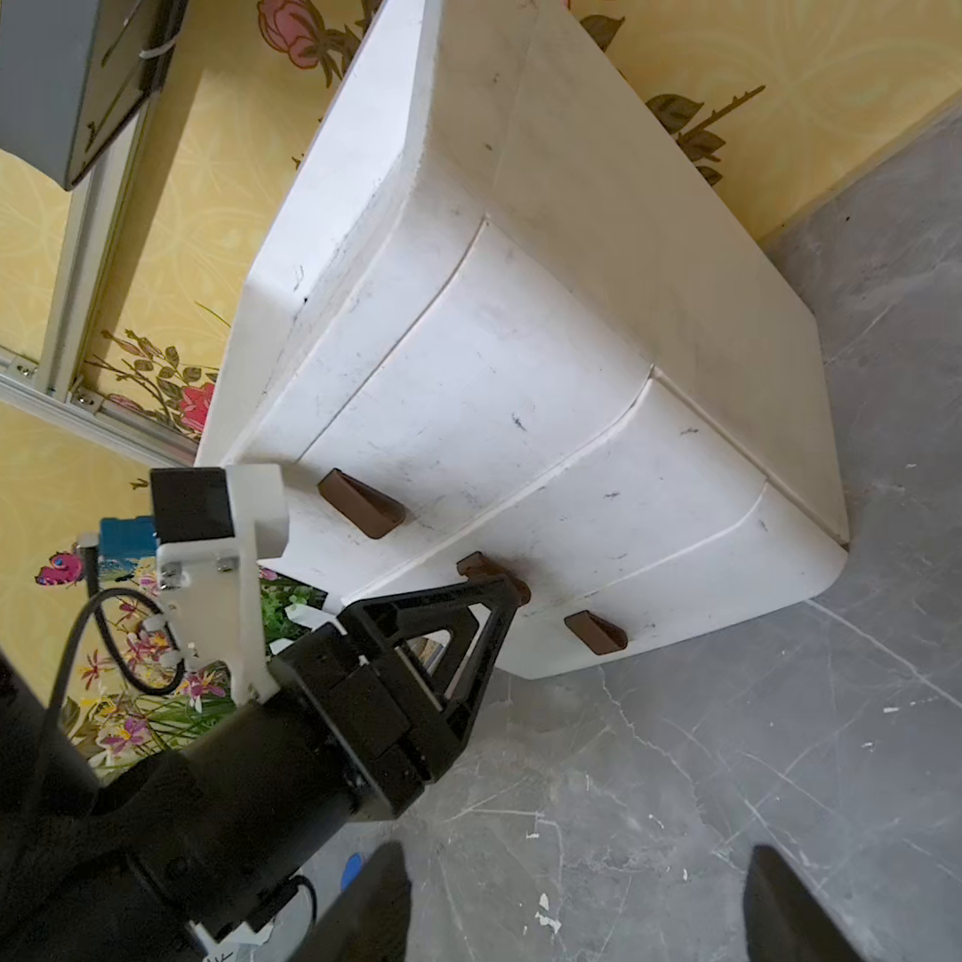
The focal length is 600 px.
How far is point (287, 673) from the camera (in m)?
0.214
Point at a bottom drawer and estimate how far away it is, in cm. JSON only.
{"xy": [773, 561], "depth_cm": 28.6}
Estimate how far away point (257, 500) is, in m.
0.244
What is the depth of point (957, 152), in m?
0.363
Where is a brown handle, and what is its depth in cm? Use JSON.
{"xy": [359, 501], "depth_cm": 26.2}
